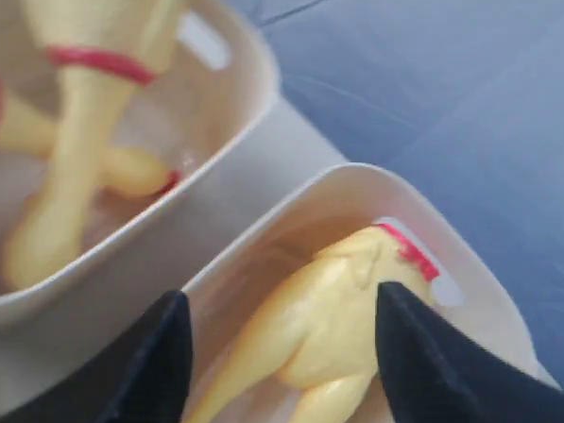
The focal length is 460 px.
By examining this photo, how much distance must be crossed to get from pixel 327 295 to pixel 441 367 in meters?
0.204

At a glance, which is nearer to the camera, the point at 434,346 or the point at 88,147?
the point at 434,346

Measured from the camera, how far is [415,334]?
0.100 meters

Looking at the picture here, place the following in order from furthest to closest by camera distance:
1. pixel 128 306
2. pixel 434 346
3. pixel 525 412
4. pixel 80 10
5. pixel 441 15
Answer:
pixel 441 15 > pixel 128 306 > pixel 80 10 > pixel 434 346 > pixel 525 412

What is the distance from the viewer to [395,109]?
1.880ft

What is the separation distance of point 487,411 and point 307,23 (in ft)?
1.879

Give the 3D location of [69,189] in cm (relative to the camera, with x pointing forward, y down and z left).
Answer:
(26.0, -1.2, 11.8)

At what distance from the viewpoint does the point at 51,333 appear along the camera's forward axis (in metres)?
0.306

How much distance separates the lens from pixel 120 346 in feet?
0.296

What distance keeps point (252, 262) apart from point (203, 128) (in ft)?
0.406

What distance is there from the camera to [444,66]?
19.83 inches

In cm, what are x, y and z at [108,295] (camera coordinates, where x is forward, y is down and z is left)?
(33.0, 5.9, 12.2)

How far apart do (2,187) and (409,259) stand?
278 mm

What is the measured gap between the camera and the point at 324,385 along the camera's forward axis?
0.974 feet

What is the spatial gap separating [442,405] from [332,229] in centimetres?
26.7

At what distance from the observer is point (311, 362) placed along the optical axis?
0.950 feet

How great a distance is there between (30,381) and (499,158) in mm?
491

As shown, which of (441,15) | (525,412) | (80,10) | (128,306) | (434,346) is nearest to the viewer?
(525,412)

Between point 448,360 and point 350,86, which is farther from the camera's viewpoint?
point 350,86

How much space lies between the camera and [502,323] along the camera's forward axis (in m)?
0.302

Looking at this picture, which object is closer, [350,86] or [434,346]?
[434,346]

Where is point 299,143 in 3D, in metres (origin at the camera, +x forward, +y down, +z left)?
(0.470, -0.070, -0.017)

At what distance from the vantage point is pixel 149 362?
94mm
